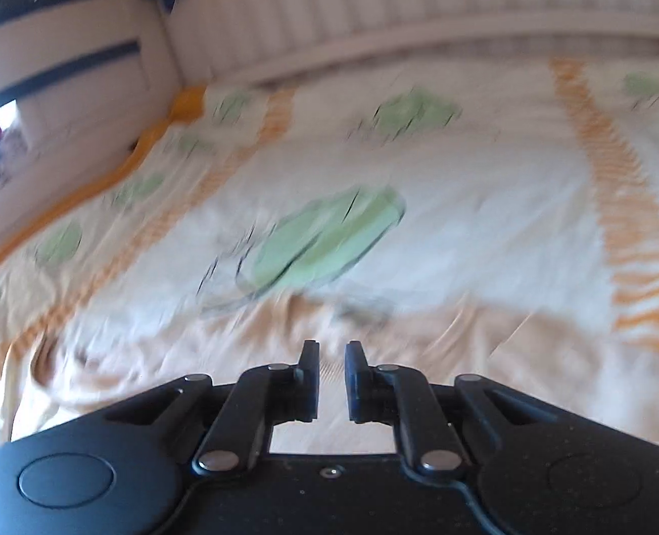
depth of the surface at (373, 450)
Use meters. Maybe 0.242 m.
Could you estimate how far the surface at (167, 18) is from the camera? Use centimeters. Depth: 117.7 cm.
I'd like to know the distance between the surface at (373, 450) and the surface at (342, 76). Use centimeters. 102.9 cm or so.
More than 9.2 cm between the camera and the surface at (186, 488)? No.
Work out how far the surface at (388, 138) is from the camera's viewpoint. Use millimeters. The depth is 820 mm.
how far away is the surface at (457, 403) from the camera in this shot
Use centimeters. The camera is 8.1 cm from the surface at (457, 403).
